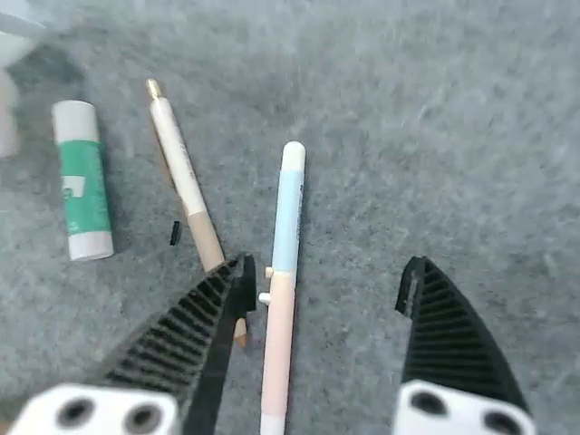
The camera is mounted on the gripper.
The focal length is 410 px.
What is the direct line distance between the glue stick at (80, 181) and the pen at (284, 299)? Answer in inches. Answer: about 4.7 in
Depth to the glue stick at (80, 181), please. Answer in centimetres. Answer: about 20.9 cm
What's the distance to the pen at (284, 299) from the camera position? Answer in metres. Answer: about 0.195 m
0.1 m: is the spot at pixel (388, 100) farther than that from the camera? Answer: yes
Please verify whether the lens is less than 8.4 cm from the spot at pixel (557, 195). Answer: no
